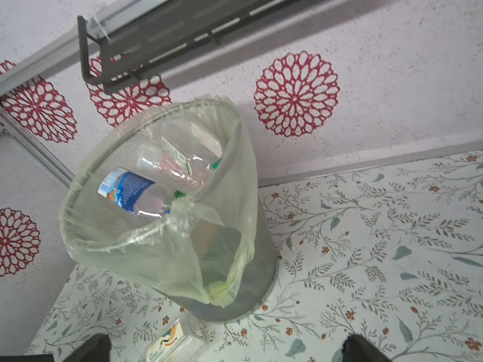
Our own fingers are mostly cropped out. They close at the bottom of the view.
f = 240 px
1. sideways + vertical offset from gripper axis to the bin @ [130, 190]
left 0.125 metres; down 0.033 metres
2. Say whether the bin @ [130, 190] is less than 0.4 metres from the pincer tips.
yes
